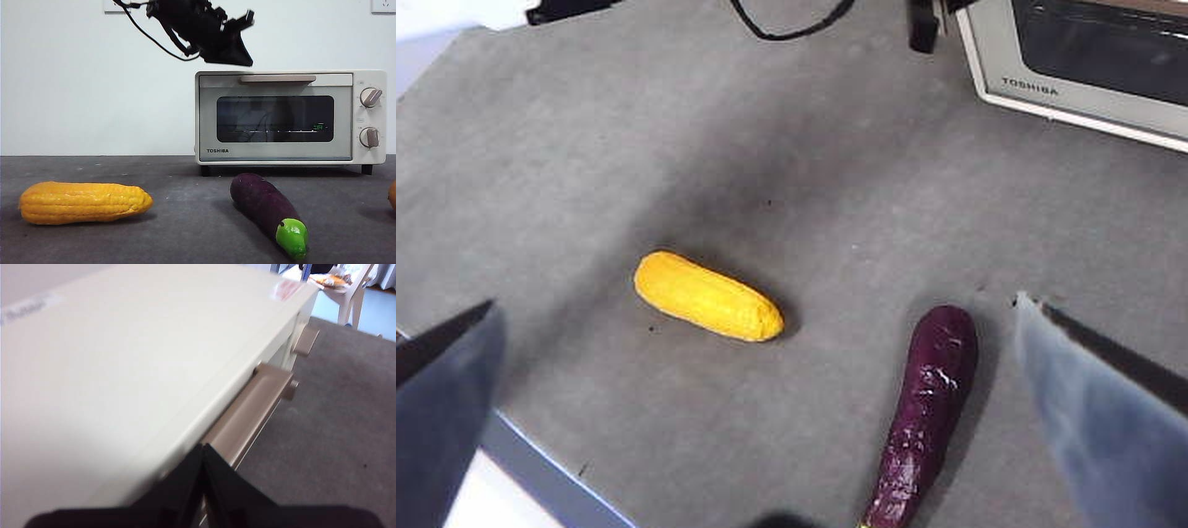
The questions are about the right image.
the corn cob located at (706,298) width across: 4.2 centimeters.
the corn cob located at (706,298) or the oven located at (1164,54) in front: The oven.
